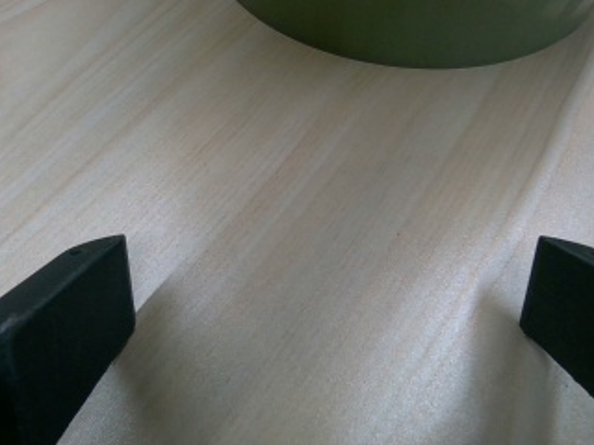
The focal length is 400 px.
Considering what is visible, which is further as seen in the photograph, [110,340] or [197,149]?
[197,149]

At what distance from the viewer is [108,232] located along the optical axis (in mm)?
107

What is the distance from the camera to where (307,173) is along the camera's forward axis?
11.7cm

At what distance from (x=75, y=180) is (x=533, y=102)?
143 millimetres

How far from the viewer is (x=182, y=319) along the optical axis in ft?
0.319

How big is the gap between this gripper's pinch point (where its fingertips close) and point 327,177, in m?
0.021

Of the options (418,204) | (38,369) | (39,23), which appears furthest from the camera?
(39,23)

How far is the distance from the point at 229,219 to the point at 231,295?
2.1 centimetres

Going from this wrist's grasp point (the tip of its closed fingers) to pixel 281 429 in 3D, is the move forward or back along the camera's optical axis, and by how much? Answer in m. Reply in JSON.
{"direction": "back", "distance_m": 0.027}

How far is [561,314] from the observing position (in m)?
0.078

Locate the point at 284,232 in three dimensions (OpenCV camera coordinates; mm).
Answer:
(-3, 3, 108)

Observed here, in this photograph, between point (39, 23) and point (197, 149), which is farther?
point (39, 23)

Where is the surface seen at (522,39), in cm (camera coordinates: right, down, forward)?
(7.3, -5.9, 13.1)

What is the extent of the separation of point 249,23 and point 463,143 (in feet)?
0.284

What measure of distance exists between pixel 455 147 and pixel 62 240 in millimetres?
115

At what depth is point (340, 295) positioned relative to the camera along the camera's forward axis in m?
0.101

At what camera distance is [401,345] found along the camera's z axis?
0.313ft

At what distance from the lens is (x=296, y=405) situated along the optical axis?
0.293ft

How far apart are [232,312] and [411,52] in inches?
3.86

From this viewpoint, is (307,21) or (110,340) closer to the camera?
(110,340)

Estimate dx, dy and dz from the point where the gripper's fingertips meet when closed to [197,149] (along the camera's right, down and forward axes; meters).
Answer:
(-0.038, -0.029, 0.006)

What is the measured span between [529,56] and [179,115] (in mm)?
121

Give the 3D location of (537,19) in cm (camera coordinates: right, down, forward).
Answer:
(7.1, -6.0, 12.0)

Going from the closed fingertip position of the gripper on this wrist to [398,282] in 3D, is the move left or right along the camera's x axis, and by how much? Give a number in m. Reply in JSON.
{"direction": "right", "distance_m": 0.018}

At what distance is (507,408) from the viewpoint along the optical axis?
9.0 centimetres

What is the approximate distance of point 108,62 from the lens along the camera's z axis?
0.446 feet

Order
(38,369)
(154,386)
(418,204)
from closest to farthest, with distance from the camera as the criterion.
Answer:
(38,369)
(154,386)
(418,204)
